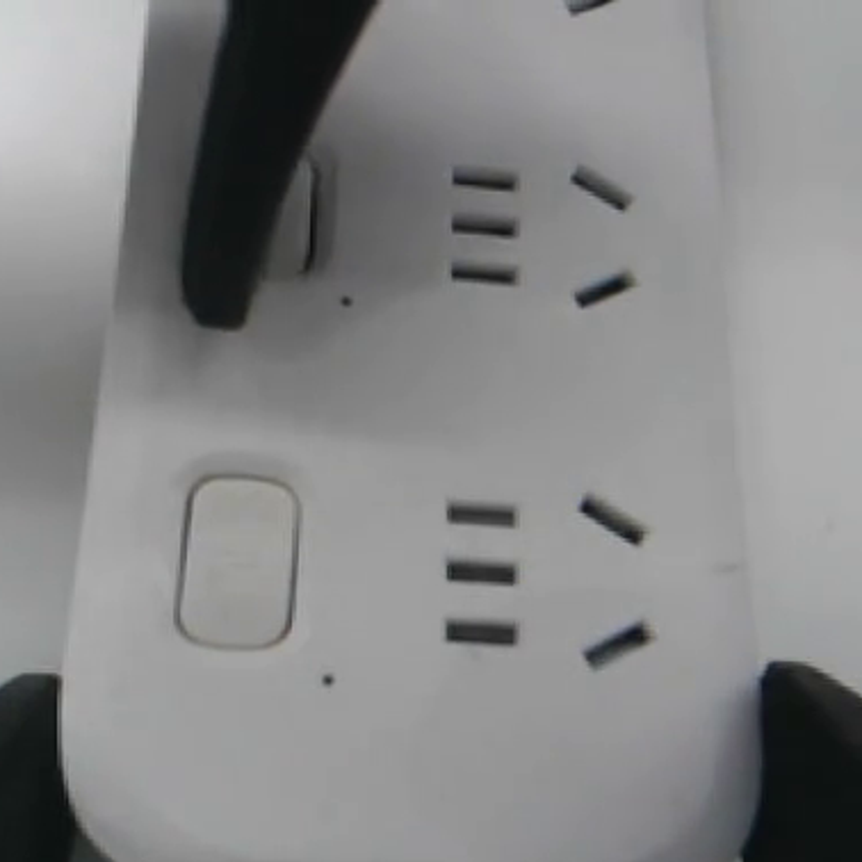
[request] From the wrist camera view, how far is the power strip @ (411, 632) from the fingertips?
[reply] 19 millimetres
